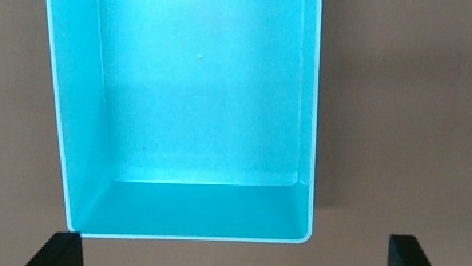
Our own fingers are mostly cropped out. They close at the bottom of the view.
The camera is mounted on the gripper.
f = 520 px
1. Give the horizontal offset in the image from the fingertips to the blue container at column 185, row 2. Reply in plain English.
7.8 cm left.
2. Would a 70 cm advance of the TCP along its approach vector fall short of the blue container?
No.
